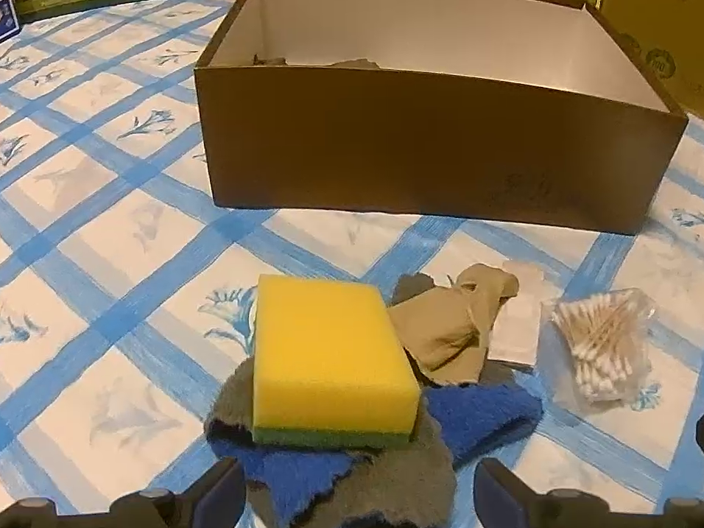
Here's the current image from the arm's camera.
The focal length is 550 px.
Q1. Which of these is tinier in real life, the brown box near x=529, y=120 or the yellow sponge?
A1. The yellow sponge.

Q2. To reach the brown box near x=529, y=120, does the yellow sponge need to go left or right, judging by the image?
A2. Right.

Q3. If the yellow sponge were picked up and set down at the cloth near x=443, y=326, which way would it have moved across the image: left or right?
A3. Right.

Q4. To bring the cloth near x=443, y=326 over to the brown box near x=529, y=120, does the robot need to move it down or up in the image?
A4. Up.

Q5. To be placed on the yellow sponge, does the brown box near x=529, y=120 have to go down or up in the frame?
A5. Down.

